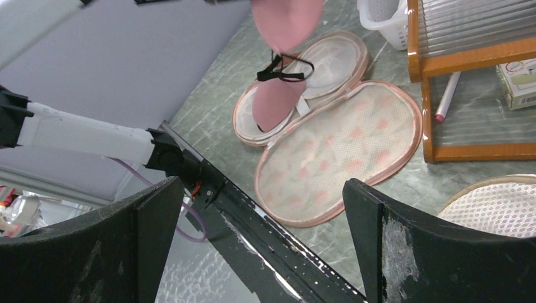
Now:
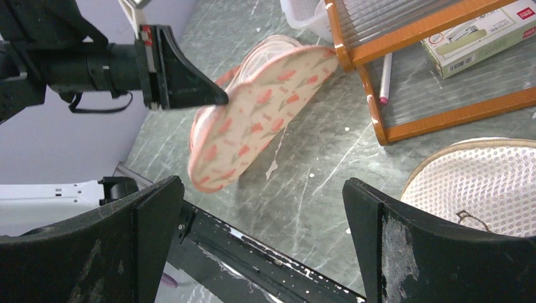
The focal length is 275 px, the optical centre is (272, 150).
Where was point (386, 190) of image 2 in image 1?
[419, 206]
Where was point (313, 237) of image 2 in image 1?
[334, 233]
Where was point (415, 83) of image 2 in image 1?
[477, 108]
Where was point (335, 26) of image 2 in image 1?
[412, 33]
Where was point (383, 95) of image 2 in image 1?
[440, 113]
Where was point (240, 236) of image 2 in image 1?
[263, 215]
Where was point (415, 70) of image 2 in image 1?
[481, 95]
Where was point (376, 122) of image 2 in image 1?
[426, 139]
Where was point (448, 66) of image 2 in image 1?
[520, 98]
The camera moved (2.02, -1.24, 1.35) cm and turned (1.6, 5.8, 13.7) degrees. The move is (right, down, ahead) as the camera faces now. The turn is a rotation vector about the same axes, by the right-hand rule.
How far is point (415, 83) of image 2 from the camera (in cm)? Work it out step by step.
Same point in image 1: (477, 108)
Lens distortion: small
Without the rotation = (477, 108) rotated by (-1.6, -5.8, -13.7) degrees = (422, 77)
Disparity in x = 422 - 415 = 7 px, too small to triangulate
Depth: about 40.6 cm
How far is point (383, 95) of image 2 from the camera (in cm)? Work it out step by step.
Same point in image 1: (440, 113)
Lens distortion: small
Without the rotation = (440, 113) rotated by (-1.6, -5.8, -13.7) degrees = (392, 89)
Disparity in x = 392 - 383 = 9 px, too small to triangulate
Depth: about 39.9 cm
